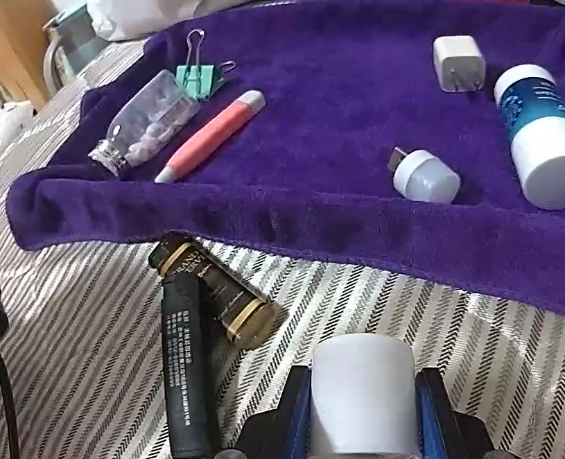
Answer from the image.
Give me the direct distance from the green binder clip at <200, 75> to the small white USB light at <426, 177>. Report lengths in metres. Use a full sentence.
The direct distance between the green binder clip at <200, 75> and the small white USB light at <426, 177> works out to 0.205 metres.
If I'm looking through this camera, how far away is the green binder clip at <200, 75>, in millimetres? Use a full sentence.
The green binder clip at <200, 75> sits 307 millimetres from the camera.
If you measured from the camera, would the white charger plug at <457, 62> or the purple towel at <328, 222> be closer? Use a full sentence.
Comparing how far the white charger plug at <457, 62> and the purple towel at <328, 222> are from the camera, the nearer is the purple towel.
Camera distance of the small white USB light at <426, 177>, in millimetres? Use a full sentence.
The distance between the lens and the small white USB light at <426, 177> is 174 millimetres.
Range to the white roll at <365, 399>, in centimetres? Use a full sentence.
The distance from the camera to the white roll at <365, 399> is 9.4 centimetres.
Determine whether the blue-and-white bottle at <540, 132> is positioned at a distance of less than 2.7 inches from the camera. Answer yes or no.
no
